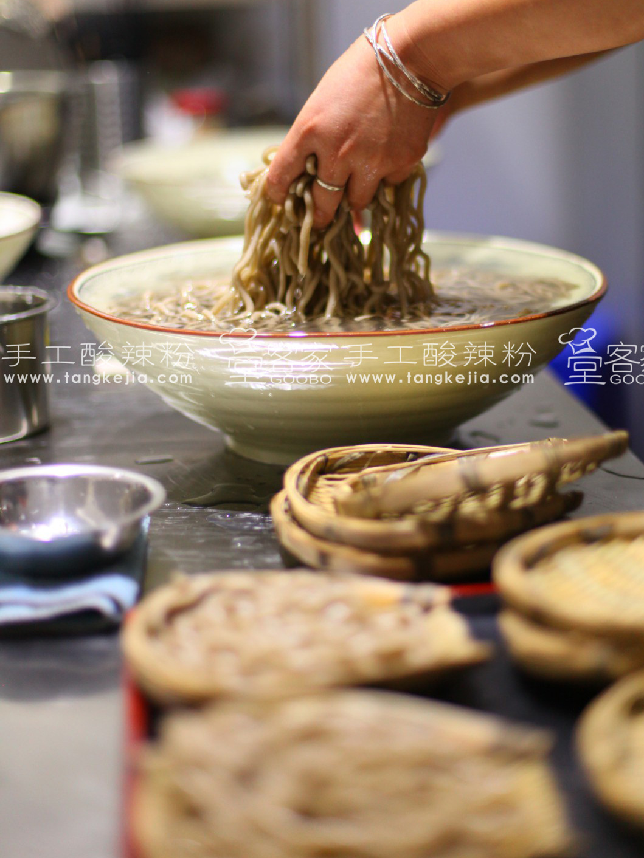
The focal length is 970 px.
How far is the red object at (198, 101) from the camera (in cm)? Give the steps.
Edge pixels: (171, 99), (225, 99)
Actual size ≈ 22.3 cm
Size in the image = 225 - 171 = 54 px
Depth = focal length · actual size / size in the image = 970 · 22.3 / 54 = 400.6 cm
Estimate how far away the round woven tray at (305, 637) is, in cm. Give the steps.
Edge pixels: (128, 667), (488, 644)
Actual size ≈ 18.9 cm
Size in the image = √((488 - 128)² + (667 - 644)²) = 361 px
Depth = focal length · actual size / size in the image = 970 · 18.9 / 361 = 50.8 cm
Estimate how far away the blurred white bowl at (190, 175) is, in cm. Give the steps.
Edge pixels: (115, 159), (284, 137)
Actual size ≈ 37.4 cm
Size in the image = √((284 - 115)² + (159 - 137)²) = 170 px
Depth = focal length · actual size / size in the image = 970 · 37.4 / 170 = 213.4 cm
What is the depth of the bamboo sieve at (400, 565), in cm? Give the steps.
Edge pixels: (272, 522), (486, 573)
Actual size ≈ 14.3 cm
Size in the image = √((486 - 272)² + (573 - 522)²) = 220 px
Depth = focal length · actual size / size in the image = 970 · 14.3 / 220 = 63.0 cm
